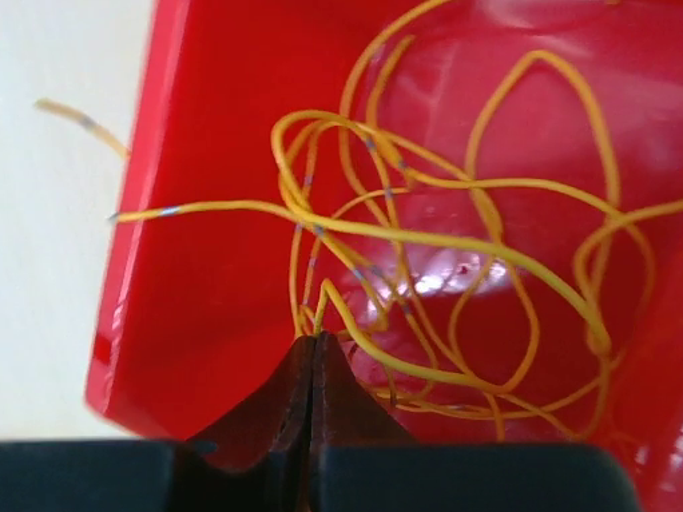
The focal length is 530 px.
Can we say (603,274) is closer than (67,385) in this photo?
Yes

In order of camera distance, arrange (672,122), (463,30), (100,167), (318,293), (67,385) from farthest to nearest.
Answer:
1. (67,385)
2. (100,167)
3. (318,293)
4. (463,30)
5. (672,122)

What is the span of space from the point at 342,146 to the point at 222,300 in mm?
64

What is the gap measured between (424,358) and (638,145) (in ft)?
0.284

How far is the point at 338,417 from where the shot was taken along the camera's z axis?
0.086 m

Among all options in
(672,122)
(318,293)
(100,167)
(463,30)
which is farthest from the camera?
(100,167)

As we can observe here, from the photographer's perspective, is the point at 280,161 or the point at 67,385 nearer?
the point at 280,161

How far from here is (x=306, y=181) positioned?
16.7 cm

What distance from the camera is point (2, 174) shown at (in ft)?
0.876

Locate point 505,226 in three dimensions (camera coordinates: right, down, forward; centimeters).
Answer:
(4.8, -0.9, 15.6)

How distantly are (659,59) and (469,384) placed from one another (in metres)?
0.102

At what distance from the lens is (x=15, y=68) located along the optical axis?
0.257 meters

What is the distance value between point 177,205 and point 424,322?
0.084 metres

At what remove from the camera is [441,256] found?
0.165 meters

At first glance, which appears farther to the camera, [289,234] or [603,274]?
[289,234]

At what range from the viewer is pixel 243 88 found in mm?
134

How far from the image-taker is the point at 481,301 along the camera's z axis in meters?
0.161

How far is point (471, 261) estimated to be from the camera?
0.161 m

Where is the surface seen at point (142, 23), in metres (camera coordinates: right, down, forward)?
(-0.081, -0.095, 0.217)

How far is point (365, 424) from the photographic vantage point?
0.083 metres

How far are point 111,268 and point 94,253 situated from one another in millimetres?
124

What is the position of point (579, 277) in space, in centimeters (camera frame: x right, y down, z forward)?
(6.7, 0.6, 14.8)
